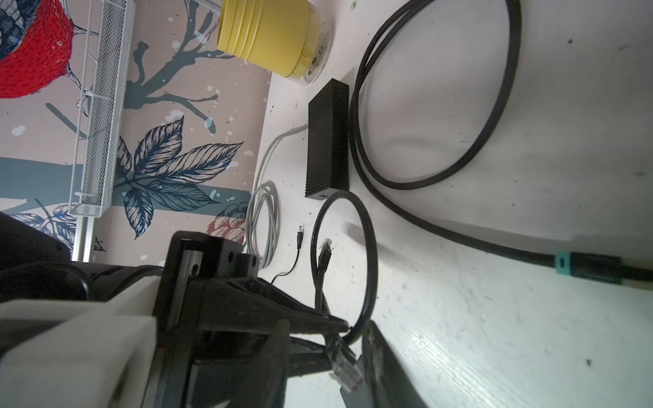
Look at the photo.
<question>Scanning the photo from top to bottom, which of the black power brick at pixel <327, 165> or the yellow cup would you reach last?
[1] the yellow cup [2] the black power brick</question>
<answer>2</answer>
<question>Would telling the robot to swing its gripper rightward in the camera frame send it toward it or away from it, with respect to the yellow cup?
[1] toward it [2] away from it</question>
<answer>2</answer>
